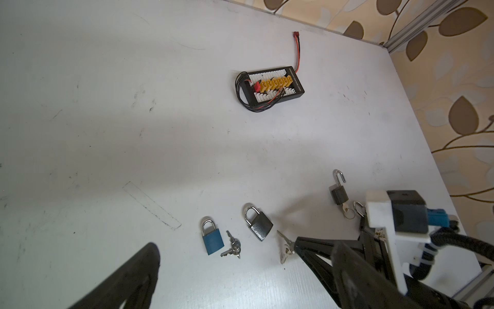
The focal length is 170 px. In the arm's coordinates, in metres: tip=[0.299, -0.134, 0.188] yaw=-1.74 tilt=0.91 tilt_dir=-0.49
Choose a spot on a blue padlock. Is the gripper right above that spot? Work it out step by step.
Blue padlock: at (213, 241)
Where the gripper would land: (199, 238)
Error right in the picture ~ 0.019 m
Error up in the picture ~ -0.005 m
Picture right, in the arm's axes = (cos(yaw), sin(yaw)) = (cos(-1.74), sin(-1.74)) = (-0.168, -0.986)
Picture up, in the arm's axes = (-sin(yaw), cos(yaw)) = (0.986, -0.168)
Move = error right * picture right + error up * picture up = 0.019 * (-0.168, -0.986) + (-0.005) * (0.986, -0.168) = (-0.008, -0.018) m
New position = tip + move = (0.299, -0.134) + (-0.008, -0.018) = (0.291, -0.152) m
Length of the move = sqrt((-0.008)**2 + (-0.018)**2) = 0.01970 m
Lined up (within 0.02 m)? 0.01970 < 0.02, so yes
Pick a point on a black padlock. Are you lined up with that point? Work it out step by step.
Black padlock: at (261, 225)
Where the gripper would land: (199, 238)
Error right in the picture ~ 0.093 m
Error up in the picture ~ 0.015 m
Picture right, in the arm's axes = (cos(yaw), sin(yaw)) = (cos(-1.74), sin(-1.74)) = (-0.168, -0.986)
Picture up, in the arm's axes = (-sin(yaw), cos(yaw)) = (0.986, -0.168)
Move = error right * picture right + error up * picture up = 0.093 * (-0.168, -0.986) + 0.015 * (0.986, -0.168) = (-0.001, -0.094) m
New position = tip + move = (0.299, -0.134) + (-0.001, -0.094) = (0.298, -0.228) m
Length of the move = sqrt((-0.001)**2 + (-0.094)**2) = 0.094 m
Lined up (within 0.02 m)? 0.094 >= 0.02, so no
